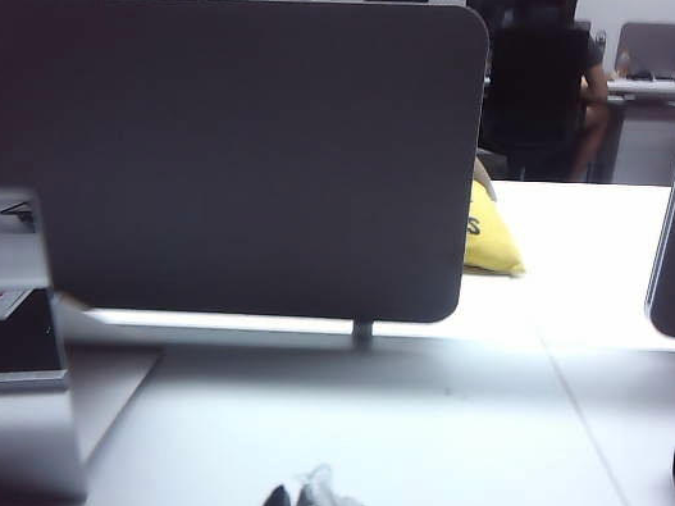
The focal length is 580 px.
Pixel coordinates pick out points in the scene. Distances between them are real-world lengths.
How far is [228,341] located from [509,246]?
16.55 inches

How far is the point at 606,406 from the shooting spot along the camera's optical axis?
53.9 centimetres

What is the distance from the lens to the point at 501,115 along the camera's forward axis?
3193 mm

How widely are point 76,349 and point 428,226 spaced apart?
0.389 metres

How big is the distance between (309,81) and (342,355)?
0.924 feet

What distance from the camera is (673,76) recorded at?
11.937ft

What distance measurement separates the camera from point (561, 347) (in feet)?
2.097

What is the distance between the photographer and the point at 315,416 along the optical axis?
522mm

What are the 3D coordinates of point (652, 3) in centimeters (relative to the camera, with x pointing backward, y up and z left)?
(-354.8, 152.0, -191.8)

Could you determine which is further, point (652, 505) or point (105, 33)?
point (105, 33)

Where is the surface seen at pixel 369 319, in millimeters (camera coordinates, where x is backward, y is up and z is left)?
(-637, -73, -35)

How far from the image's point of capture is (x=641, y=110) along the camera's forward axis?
353.2 cm

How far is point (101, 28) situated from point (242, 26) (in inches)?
5.12

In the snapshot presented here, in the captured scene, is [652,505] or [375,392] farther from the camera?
[375,392]

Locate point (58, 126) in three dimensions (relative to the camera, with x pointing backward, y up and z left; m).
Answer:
(-0.582, 0.124, 0.274)

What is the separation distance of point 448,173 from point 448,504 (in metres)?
0.298

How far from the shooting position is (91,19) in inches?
21.11

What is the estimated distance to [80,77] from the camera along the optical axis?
56.1 centimetres

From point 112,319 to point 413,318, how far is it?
0.352 meters

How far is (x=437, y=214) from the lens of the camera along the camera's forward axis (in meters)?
0.583

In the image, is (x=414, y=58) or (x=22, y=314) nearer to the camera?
(x=414, y=58)

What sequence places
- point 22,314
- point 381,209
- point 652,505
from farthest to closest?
1. point 22,314
2. point 381,209
3. point 652,505

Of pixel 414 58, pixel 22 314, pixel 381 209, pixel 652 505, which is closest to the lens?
pixel 652 505
